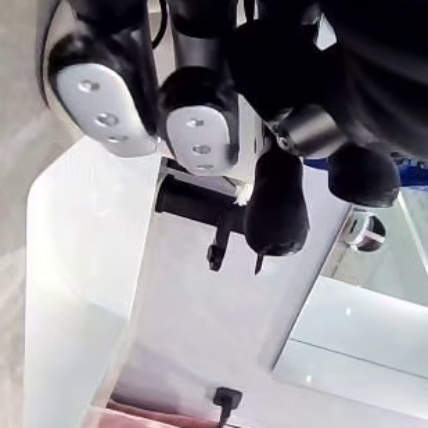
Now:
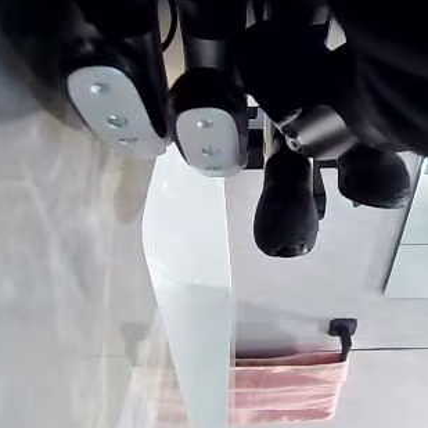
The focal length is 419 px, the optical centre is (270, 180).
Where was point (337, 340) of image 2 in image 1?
[219, 410]
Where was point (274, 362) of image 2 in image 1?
[152, 415]
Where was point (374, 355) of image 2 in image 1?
out of view
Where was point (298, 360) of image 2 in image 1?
[175, 421]
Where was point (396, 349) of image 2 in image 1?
out of view
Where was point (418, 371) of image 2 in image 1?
out of view
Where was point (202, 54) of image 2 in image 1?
on the gripper
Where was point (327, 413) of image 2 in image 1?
out of view
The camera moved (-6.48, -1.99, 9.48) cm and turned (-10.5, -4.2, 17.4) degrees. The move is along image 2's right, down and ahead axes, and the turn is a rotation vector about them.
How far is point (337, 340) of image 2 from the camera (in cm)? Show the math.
Match in image 1: (219, 410)
Lens distortion: small
Without the rotation = (219, 410) rotated by (10.5, 4.2, -17.4) degrees = (307, 319)
Parallax in x = 307 - 337 = -30 px
Pixels from centre = 307 - 270 = 37 px
Depth = (focal length × move right - pixels from centre × move ahead) / parallax = (419 × (-6.48) - 37 × 9.48) / (-30) = (-2715.12 - 350.76) / (-30) = -3065.88 / (-30) = 102.2 cm
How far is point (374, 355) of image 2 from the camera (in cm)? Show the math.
Match in image 1: out of view, so can't triangulate
Depth by eye ≈ 106.7 cm
